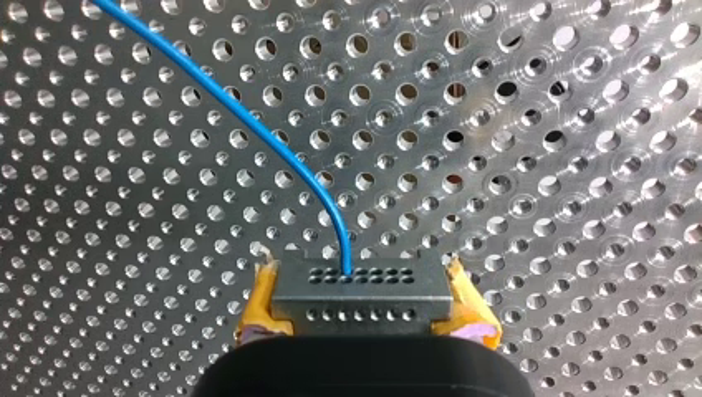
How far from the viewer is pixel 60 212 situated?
0.28 meters

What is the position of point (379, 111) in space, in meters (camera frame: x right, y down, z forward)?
(0.012, -0.044, 0.216)

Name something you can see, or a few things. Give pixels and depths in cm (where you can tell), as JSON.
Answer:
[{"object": "blue cable", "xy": [244, 113]}, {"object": "perforated table", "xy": [537, 166], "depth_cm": 21.2}, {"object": "grey connector", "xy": [361, 286], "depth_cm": 11.7}]

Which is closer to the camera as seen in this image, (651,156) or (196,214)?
(651,156)

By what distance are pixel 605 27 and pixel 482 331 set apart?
0.443 feet

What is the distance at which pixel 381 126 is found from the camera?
0.718 feet

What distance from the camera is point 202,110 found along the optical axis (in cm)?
23.4

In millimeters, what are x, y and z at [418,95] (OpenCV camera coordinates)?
(27, -49, 210)

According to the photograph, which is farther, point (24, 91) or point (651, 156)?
point (24, 91)

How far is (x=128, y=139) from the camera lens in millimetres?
253

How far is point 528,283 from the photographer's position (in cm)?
23.7

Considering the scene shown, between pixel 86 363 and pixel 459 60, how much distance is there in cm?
30.6

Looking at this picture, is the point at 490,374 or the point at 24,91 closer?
the point at 490,374

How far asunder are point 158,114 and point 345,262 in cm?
16.0

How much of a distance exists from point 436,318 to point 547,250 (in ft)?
0.44

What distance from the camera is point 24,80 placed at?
0.25m

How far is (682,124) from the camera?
0.19 meters

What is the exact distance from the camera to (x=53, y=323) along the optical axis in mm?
325
